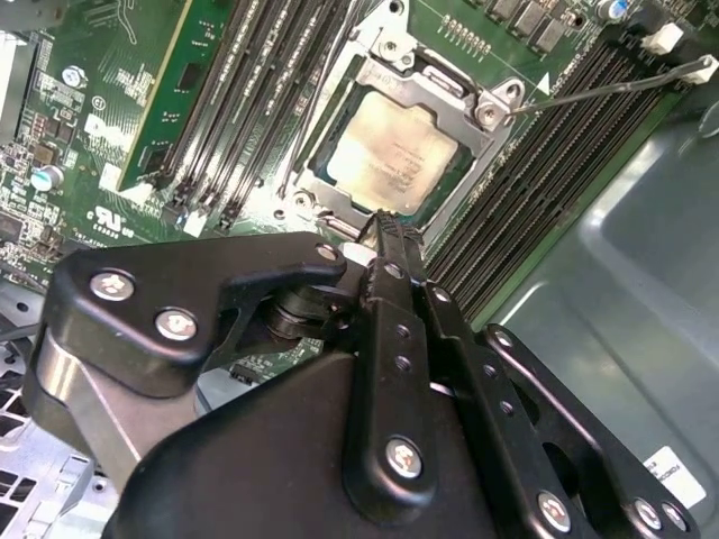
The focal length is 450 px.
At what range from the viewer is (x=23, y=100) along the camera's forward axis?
17.1 centimetres

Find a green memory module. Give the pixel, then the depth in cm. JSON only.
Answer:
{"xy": [170, 90], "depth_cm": 14.8}

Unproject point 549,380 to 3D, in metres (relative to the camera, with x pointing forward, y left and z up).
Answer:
(0.110, -0.048, -0.028)

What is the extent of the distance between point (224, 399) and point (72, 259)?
0.212 m

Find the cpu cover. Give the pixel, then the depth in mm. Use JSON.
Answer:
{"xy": [448, 82], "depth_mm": 171}

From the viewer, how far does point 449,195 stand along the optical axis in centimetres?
19.3

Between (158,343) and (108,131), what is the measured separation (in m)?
0.151

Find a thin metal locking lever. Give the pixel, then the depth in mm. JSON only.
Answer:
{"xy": [607, 90], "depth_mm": 170}

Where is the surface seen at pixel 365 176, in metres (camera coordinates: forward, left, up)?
(0.184, -0.003, 0.037)

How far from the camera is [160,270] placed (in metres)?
0.077

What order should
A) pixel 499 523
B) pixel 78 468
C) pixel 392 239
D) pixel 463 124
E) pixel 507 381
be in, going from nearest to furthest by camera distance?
pixel 499 523 → pixel 507 381 → pixel 392 239 → pixel 463 124 → pixel 78 468

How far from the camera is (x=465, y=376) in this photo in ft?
0.297

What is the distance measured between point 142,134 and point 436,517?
143mm

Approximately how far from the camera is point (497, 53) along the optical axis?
6.68 inches

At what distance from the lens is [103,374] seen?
0.067 m

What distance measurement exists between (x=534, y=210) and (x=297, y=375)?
0.158m

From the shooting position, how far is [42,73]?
16.8cm

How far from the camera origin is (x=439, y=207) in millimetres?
195

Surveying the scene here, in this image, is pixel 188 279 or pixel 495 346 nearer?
pixel 188 279

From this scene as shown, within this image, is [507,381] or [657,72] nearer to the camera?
[507,381]
